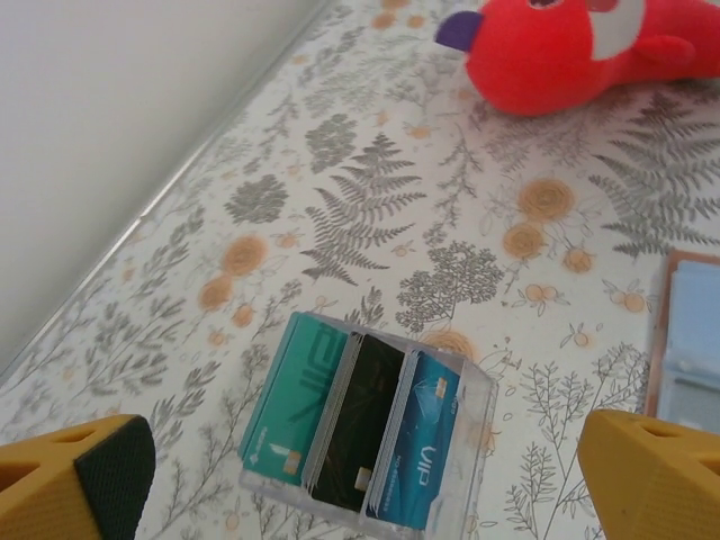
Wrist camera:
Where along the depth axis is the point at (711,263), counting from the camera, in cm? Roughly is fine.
It's roughly 27 centimeters from the lens.
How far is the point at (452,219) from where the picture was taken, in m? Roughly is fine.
The camera is 0.35 meters from the point at (452,219).
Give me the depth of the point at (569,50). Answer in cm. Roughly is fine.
I'd say 30 centimeters.
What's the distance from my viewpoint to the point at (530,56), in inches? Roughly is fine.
Approximately 12 inches.
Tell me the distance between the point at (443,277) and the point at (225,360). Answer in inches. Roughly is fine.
Approximately 7 inches.
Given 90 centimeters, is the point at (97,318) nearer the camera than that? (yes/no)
yes
